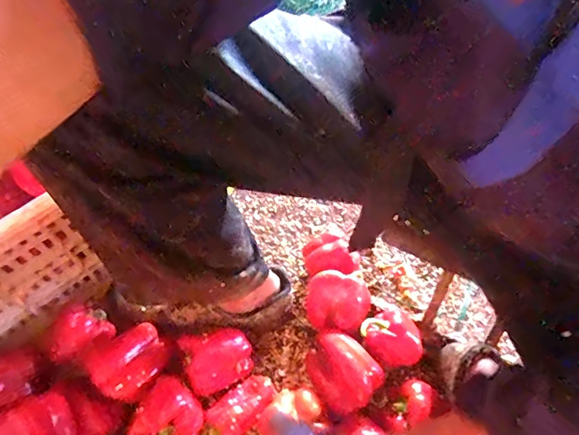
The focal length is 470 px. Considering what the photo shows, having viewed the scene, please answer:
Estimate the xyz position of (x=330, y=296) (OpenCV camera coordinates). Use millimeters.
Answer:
(59, 112, 667)

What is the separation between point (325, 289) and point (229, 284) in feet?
0.550

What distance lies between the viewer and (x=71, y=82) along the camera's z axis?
23.5 cm

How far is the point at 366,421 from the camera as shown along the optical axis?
598mm

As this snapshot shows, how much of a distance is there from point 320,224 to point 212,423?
1.155 feet

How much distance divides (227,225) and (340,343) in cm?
25.4

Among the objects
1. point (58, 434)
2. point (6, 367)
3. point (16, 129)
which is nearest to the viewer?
point (16, 129)

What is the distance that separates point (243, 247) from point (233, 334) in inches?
6.02

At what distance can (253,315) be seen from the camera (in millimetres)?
656

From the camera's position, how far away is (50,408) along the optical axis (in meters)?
0.559

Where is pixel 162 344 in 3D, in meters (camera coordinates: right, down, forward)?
(-0.172, 0.172, 0.636)

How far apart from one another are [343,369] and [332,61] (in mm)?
413

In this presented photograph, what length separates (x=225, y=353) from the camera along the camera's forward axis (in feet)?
2.054

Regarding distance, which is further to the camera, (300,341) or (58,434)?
(300,341)

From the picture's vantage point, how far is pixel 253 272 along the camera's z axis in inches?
22.93

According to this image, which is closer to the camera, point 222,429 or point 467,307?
point 222,429

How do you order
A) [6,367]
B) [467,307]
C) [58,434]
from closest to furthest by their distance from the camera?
1. [58,434]
2. [6,367]
3. [467,307]

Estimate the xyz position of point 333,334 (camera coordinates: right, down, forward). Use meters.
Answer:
(0.062, 0.163, 0.650)

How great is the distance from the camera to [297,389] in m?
0.664

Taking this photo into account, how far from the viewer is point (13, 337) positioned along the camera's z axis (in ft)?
2.121

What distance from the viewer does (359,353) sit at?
64.0cm

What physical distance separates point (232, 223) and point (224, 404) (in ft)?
0.863
